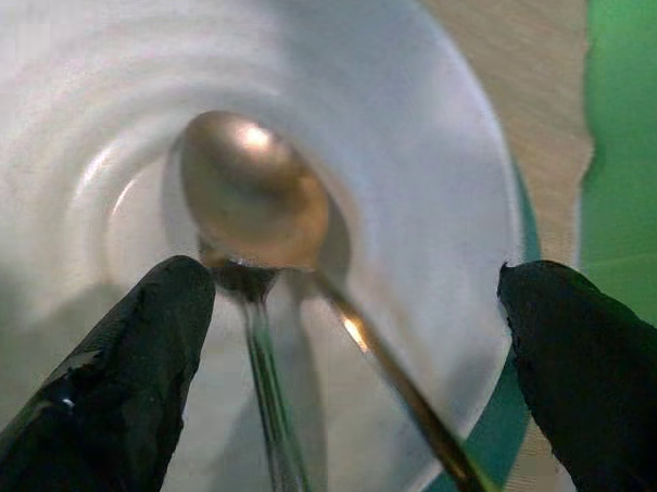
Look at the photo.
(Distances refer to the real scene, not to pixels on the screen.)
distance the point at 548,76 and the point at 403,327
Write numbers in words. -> seventeen centimetres
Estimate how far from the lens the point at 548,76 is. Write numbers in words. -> twenty-two centimetres
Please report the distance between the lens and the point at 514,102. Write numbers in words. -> twenty-one centimetres
